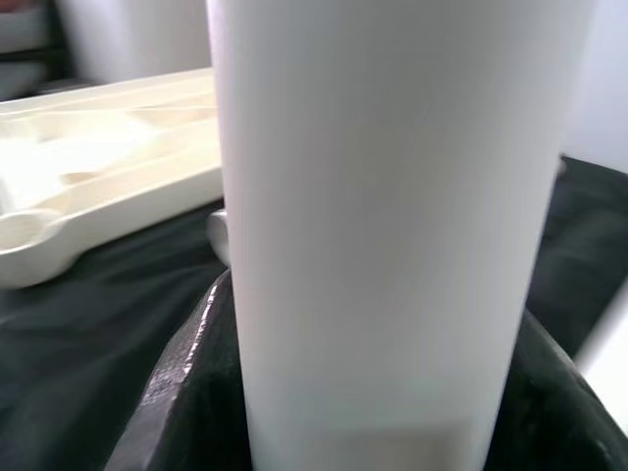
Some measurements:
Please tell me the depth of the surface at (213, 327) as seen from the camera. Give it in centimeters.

6.4 cm

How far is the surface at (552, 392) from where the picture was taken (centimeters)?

5.8 cm

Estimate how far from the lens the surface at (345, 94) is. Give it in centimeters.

4.9 cm

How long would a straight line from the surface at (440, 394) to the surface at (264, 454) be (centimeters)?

2.8 cm

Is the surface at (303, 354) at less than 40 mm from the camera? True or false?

false

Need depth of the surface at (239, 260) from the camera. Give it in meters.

0.059 m

